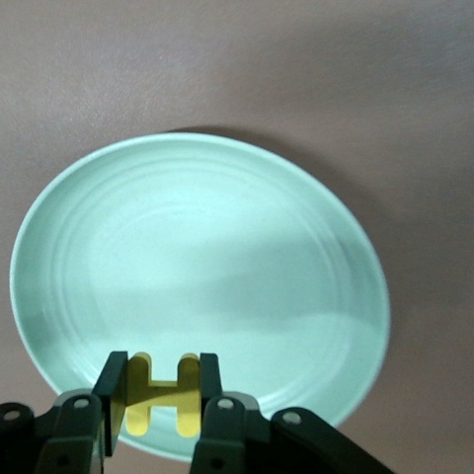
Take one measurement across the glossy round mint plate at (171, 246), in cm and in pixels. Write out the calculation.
Physical size: about 18.8 cm
Opposite edges: (13, 249), (386, 293)
Apparent size = sqrt((386 - 13)^2 + (293 - 249)^2) = 376 px
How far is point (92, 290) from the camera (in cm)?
23.2
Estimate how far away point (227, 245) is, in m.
0.207
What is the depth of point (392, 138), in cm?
17.7
